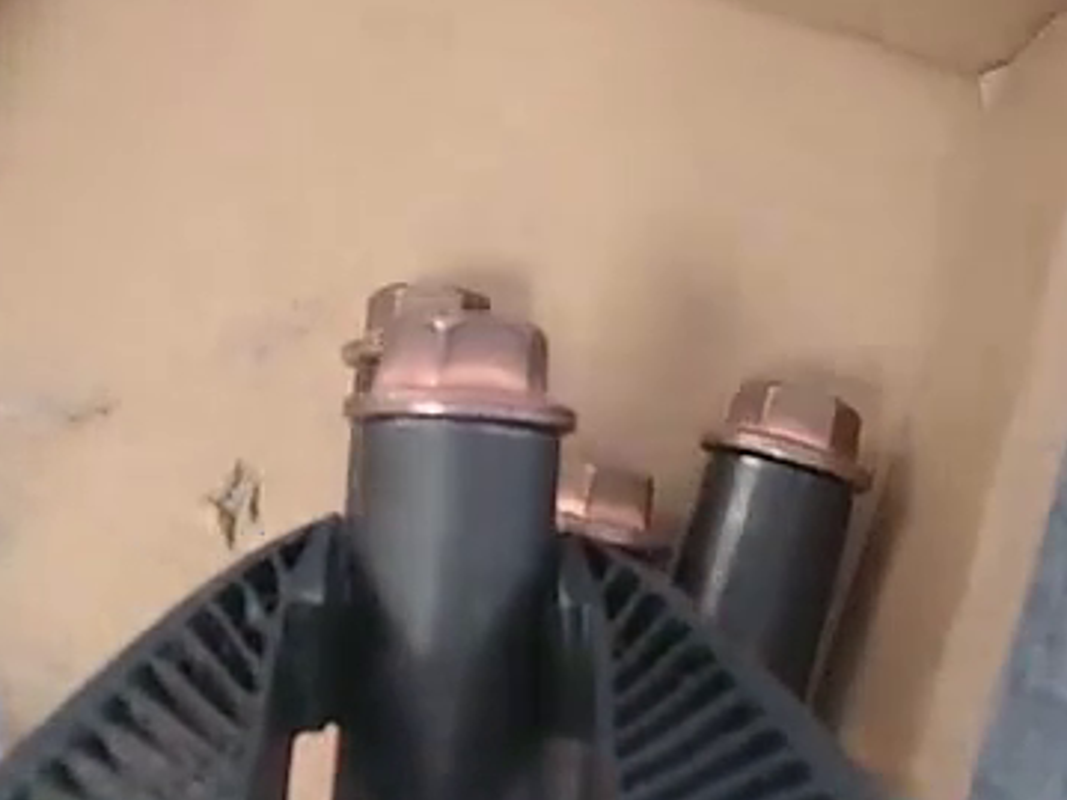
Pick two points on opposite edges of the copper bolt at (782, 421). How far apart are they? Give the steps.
Physical size ≈ 1.7 cm
Endpoints: (728, 405), (859, 444)
Size in pixels = √((859 - 728)² + (444 - 405)²) = 137 px
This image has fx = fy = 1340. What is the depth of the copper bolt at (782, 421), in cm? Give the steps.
Distance from the camera = focal length · physical size / size in pixels = 1340 · 1.7 / 137 = 16.6 cm
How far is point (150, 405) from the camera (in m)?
0.183
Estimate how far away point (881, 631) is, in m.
0.158
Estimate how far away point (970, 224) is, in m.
0.185
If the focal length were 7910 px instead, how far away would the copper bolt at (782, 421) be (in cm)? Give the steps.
Distance from the camera = focal length · physical size / size in pixels = 7910 · 1.7 / 137 = 98.2 cm
